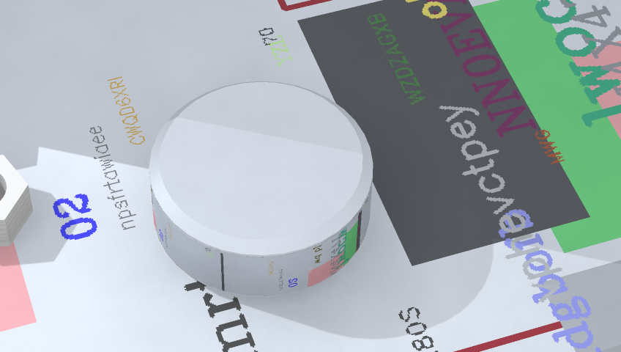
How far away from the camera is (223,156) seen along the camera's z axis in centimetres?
63.1

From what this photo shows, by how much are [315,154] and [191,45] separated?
0.109 meters

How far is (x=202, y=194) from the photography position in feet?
2.033

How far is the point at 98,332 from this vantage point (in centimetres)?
62.2

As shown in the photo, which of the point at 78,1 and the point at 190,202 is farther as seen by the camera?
the point at 78,1

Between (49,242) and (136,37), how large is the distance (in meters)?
0.113

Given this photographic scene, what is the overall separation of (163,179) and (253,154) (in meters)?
0.036

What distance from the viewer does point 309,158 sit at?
63.1cm

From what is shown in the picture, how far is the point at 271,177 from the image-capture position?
2.051 ft

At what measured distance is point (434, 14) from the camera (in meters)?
0.729

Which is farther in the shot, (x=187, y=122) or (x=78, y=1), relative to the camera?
(x=78, y=1)

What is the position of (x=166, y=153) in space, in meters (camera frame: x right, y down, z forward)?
(-0.054, -0.008, 0.632)

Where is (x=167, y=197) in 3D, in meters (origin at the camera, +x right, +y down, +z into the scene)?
(-0.053, 0.008, 0.620)

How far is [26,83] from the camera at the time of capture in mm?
699

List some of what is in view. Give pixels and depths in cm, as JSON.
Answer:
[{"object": "can", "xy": [261, 188], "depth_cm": 62.2}]

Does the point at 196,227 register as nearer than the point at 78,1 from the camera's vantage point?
Yes

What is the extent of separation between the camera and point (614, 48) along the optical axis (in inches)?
28.26

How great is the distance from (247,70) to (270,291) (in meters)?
0.120
